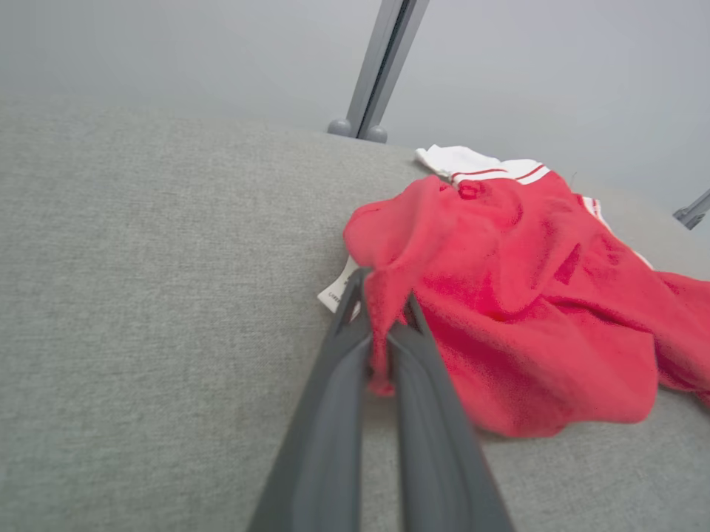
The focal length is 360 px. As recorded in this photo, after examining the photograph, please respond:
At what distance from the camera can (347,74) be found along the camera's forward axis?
558 millimetres

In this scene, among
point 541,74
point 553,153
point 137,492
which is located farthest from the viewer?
point 553,153

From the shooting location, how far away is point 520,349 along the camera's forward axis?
13.7 cm

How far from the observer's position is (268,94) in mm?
563

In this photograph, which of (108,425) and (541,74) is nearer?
(108,425)

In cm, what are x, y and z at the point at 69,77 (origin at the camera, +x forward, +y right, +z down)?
(49.8, -38.4, -25.4)

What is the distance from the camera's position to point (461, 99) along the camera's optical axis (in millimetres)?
619

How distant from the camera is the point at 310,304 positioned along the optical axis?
0.615 feet

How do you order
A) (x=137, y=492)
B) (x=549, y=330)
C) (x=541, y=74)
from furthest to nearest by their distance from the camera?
(x=541, y=74)
(x=549, y=330)
(x=137, y=492)

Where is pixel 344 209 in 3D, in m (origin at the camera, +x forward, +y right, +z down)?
(0.246, -0.007, -0.038)

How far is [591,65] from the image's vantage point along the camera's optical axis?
23.54 inches

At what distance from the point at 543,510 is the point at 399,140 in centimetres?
62.0

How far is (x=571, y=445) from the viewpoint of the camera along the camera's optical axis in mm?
176

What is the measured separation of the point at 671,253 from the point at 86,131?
1.752ft

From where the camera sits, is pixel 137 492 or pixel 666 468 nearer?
pixel 137 492

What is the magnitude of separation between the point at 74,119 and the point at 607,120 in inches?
33.93

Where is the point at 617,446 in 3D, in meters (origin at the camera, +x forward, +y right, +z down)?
(0.183, 0.140, 0.098)

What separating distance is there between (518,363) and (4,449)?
18.0 cm

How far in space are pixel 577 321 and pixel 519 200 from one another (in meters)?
0.107

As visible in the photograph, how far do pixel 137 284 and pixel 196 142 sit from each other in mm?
134

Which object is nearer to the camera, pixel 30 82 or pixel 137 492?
pixel 137 492

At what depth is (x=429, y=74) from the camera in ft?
1.898

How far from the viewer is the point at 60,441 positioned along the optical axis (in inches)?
5.01
